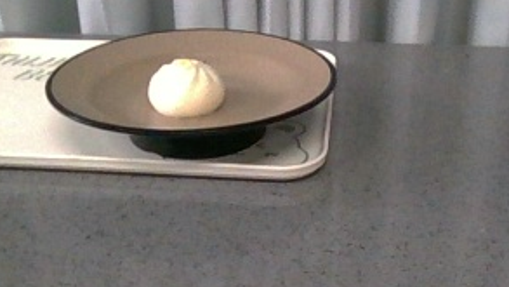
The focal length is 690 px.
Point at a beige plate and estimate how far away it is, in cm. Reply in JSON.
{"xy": [275, 79], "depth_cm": 58.4}
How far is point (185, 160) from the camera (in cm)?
51.2
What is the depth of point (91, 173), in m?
0.500
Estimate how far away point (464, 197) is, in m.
0.478
